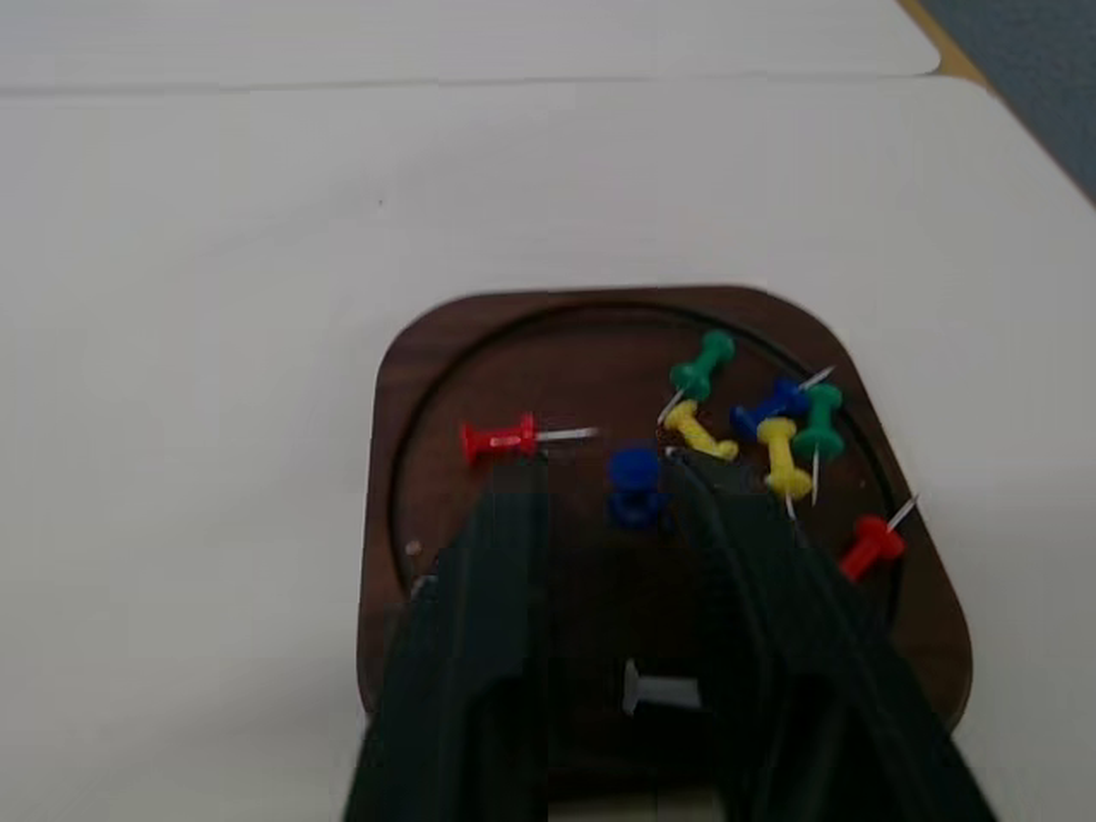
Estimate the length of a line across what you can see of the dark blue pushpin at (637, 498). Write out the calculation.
True size ≈ 1.4 cm
Opposite edges: (637, 449), (637, 528)
Apparent size = 528 - 449 = 79 px
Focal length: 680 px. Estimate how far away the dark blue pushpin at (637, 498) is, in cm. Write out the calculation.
Depth = focal length · true size / apparent size = 680 · 1.4 / 79 = 12.1 cm
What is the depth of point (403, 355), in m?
0.138
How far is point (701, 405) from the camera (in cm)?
14.1
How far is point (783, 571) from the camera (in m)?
0.067
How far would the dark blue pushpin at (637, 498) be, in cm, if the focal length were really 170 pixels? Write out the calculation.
Depth = focal length · true size / apparent size = 170 · 1.4 / 79 = 3.0 cm
